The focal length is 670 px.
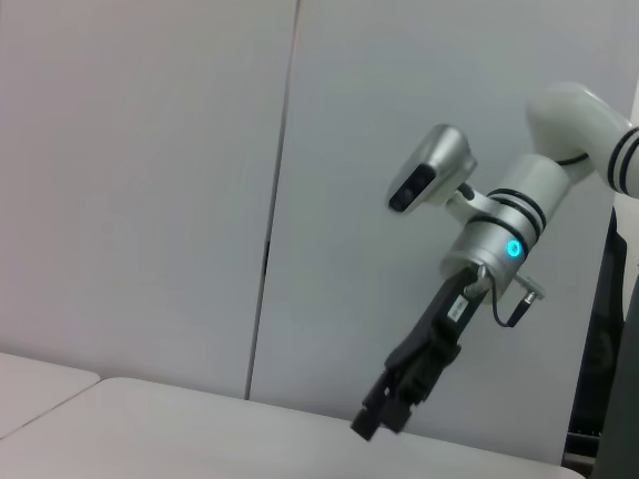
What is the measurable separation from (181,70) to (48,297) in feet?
1.11

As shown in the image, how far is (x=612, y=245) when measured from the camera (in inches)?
87.22

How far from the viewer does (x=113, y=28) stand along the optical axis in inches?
32.40

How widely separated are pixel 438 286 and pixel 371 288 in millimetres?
79

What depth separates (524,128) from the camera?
0.76m

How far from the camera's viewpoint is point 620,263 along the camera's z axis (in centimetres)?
222.8

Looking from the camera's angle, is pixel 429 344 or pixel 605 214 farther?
pixel 605 214

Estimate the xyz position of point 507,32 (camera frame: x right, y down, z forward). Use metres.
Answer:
(0.205, -0.226, 0.748)

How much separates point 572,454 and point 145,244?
1.86 metres

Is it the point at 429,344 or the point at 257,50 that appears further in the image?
the point at 257,50

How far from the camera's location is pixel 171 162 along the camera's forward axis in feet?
2.71

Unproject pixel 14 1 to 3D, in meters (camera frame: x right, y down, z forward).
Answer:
(-0.373, -0.292, 0.842)

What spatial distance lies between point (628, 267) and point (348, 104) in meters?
1.91

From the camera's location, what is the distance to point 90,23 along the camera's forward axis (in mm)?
828

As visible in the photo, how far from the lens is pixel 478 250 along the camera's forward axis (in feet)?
1.88

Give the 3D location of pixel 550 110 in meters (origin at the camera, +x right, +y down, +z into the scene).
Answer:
(0.214, -0.120, 0.634)

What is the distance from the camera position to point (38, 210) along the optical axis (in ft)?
2.83

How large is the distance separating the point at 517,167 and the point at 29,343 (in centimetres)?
64.6

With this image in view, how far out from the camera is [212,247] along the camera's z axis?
829 mm

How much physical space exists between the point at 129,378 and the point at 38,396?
121 mm
